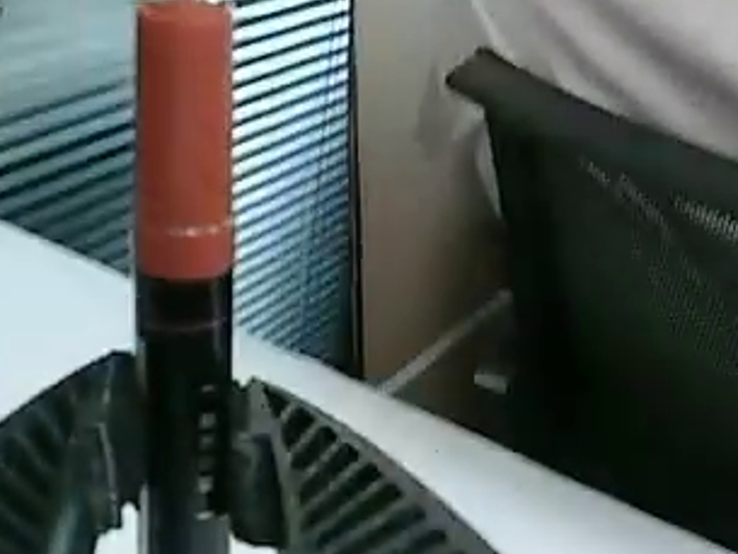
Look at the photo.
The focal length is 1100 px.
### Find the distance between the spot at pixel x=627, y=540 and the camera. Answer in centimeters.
53.1

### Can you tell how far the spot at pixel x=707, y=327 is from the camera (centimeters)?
54.4

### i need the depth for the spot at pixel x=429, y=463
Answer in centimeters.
57.0

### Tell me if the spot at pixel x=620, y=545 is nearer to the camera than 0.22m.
No.

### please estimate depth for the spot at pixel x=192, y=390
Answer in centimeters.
13.1

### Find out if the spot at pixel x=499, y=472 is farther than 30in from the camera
No.

